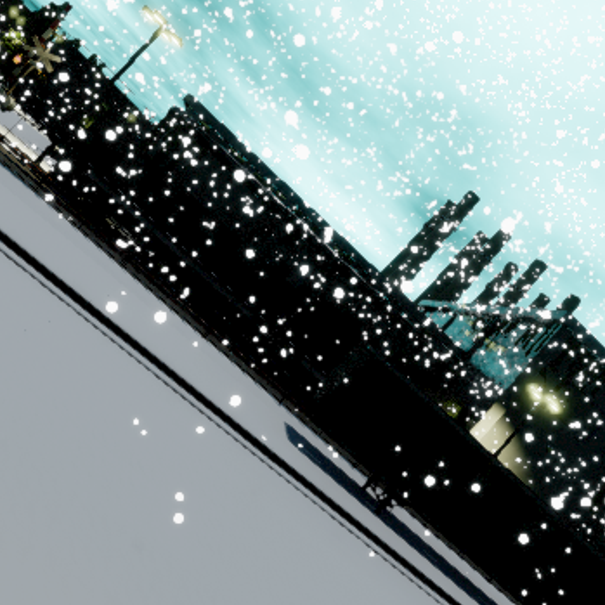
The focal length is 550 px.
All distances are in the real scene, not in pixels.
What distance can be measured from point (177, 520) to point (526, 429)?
3561 cm

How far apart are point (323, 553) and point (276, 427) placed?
21.0 ft

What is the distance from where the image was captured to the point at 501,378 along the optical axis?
39560 mm

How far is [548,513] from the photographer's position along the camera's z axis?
16.6 m

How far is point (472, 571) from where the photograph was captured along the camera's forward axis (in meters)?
23.1

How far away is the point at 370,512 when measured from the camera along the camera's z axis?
16.1 metres

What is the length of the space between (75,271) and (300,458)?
7.64 m

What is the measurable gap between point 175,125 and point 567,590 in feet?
131

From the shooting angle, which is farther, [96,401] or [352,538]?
[352,538]

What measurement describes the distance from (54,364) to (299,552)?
5.08 metres

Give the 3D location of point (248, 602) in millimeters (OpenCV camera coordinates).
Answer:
(-636, 3657, 6587)

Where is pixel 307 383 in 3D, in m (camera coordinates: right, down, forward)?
(0.34, 4.23, 27.99)

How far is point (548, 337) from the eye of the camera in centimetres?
3732

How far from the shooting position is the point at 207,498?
8.46 metres

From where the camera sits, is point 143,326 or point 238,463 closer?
point 238,463

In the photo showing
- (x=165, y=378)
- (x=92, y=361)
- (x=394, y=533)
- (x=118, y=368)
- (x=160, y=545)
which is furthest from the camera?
(x=394, y=533)

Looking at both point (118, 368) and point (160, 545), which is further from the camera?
point (118, 368)

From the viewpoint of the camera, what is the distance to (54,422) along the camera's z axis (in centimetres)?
698

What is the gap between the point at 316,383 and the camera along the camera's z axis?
91.8 ft

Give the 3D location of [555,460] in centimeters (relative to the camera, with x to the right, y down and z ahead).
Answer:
(1795, 1125, 3778)

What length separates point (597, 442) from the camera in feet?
125

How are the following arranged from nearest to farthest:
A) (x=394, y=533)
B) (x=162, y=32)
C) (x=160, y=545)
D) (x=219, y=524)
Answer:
(x=160, y=545) → (x=219, y=524) → (x=394, y=533) → (x=162, y=32)

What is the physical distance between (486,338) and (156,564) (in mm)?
44612
